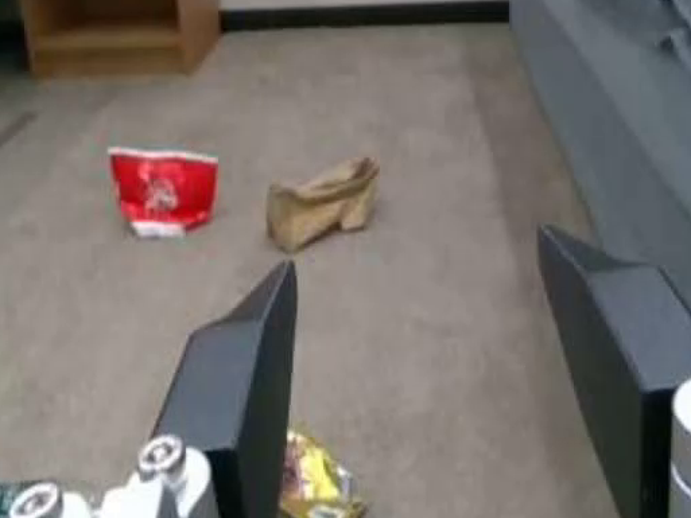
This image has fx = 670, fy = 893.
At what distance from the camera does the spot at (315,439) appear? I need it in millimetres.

671 millimetres, roughly.

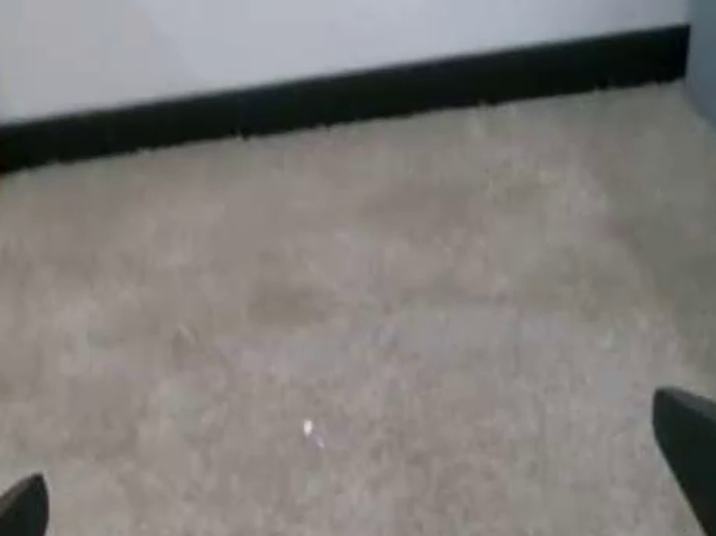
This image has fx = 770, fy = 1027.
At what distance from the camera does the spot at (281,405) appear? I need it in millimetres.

523 millimetres, roughly.

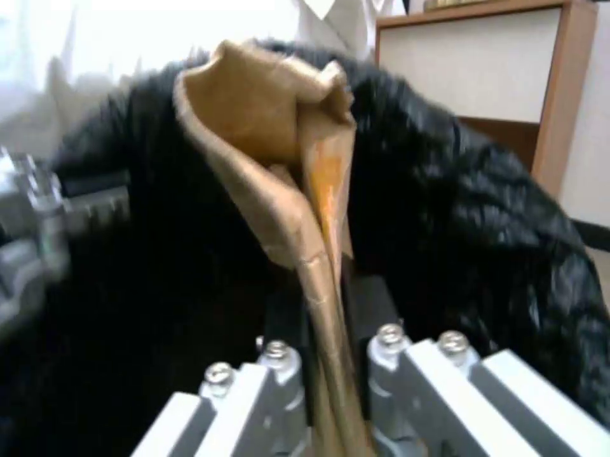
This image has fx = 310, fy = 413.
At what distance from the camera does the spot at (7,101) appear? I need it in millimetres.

360 millimetres, roughly.

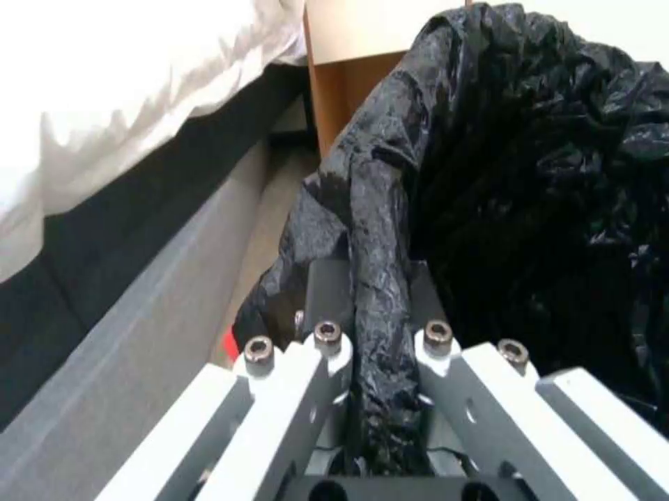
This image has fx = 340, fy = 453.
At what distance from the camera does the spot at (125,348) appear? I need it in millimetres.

410 millimetres, roughly.

